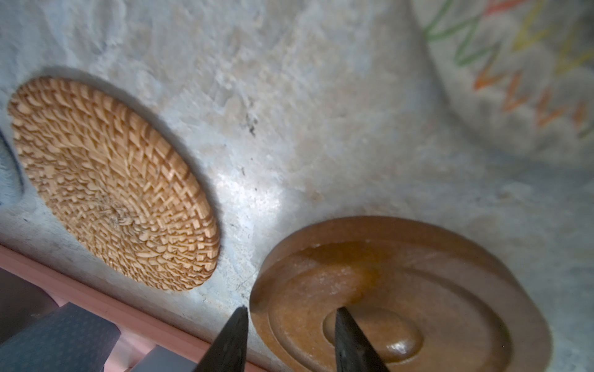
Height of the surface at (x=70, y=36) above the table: 0.0 inches
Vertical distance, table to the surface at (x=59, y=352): 1.4 inches
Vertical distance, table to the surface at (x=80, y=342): 1.0 inches
